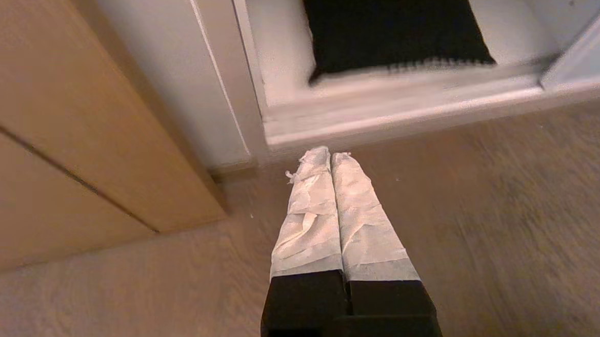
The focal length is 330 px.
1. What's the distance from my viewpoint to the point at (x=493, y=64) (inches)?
29.9
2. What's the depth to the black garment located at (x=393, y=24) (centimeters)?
80.2
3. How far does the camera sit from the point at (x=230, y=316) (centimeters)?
66.9
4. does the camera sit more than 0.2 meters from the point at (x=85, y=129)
yep
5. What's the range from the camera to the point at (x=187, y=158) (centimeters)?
50.0
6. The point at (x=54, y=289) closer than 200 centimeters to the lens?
yep
